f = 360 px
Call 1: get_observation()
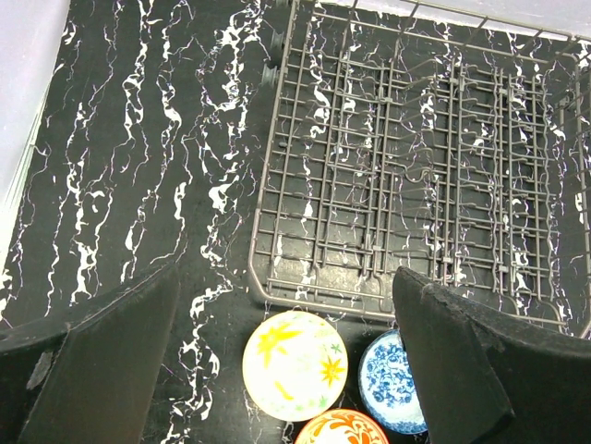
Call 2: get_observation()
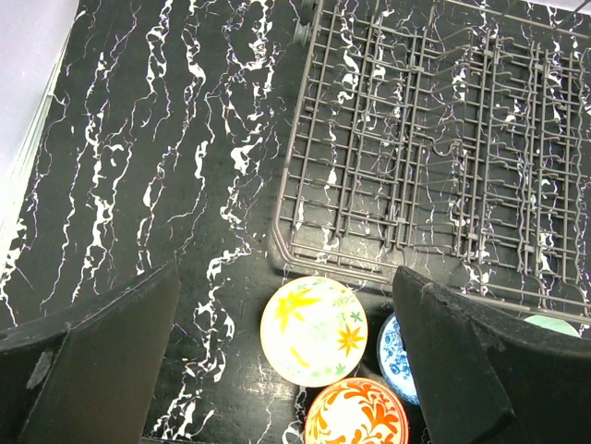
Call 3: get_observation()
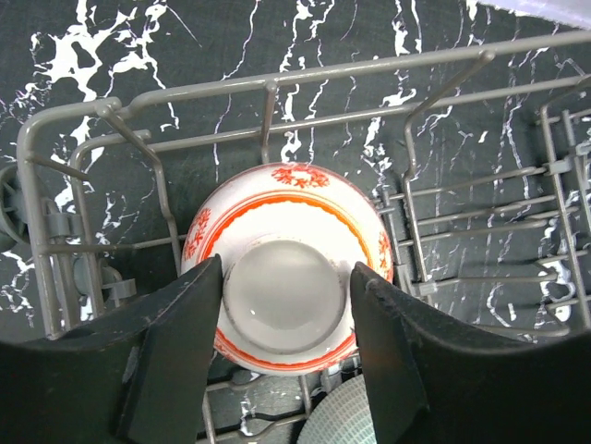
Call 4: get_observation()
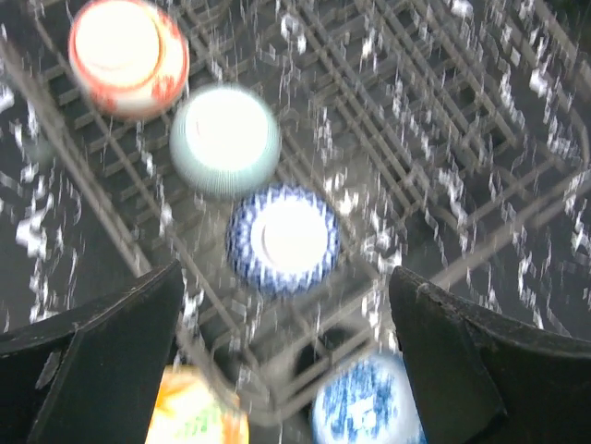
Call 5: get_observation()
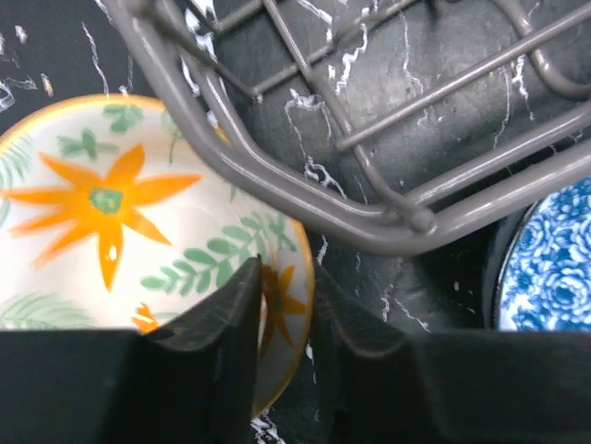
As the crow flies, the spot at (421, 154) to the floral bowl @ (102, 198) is 0.133 meters.
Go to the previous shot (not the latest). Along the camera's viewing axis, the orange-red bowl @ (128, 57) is 0.302 meters out.
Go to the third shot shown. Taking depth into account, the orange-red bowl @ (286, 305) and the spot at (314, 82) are 0.149 meters apart.
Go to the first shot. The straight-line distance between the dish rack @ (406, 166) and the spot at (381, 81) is 0.139 meters.
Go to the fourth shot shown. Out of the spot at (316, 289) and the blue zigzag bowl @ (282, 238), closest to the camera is the blue zigzag bowl @ (282, 238).
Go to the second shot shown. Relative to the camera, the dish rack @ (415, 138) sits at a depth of 0.519 meters.
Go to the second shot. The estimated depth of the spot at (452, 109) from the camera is 0.533 meters.
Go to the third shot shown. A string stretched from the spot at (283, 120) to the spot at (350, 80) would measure 0.050 meters.
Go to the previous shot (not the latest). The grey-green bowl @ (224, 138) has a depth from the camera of 0.313 meters.
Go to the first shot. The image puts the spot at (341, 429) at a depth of 0.440 meters.
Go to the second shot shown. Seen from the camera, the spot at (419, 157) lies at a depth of 0.509 meters.
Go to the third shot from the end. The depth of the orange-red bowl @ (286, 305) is 0.132 meters.
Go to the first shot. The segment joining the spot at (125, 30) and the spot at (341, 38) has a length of 0.334 meters.
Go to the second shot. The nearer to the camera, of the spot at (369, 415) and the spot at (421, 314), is the spot at (421, 314).
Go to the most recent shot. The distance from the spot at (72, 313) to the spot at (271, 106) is 0.117 meters.
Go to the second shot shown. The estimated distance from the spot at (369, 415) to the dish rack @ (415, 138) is 0.374 meters.
